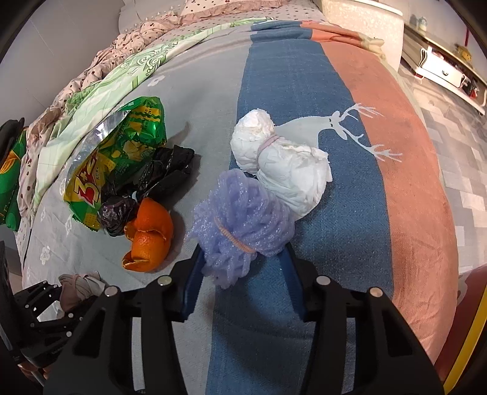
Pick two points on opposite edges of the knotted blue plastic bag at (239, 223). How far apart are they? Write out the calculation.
Real size ≈ 5.7 cm
Edge pixels: (203, 266), (268, 191)
Size in pixels = √((268 - 203)² + (266 - 191)²) = 99 px
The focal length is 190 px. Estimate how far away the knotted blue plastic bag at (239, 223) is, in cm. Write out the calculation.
Depth = focal length · real size / size in pixels = 190 · 5.7 / 99 = 10.9 cm
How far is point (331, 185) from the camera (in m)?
0.13
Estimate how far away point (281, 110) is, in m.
0.17
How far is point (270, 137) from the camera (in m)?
0.12
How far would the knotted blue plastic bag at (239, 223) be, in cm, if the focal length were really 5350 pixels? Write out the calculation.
Depth = focal length · real size / size in pixels = 5350 · 5.7 / 99 = 308.0 cm
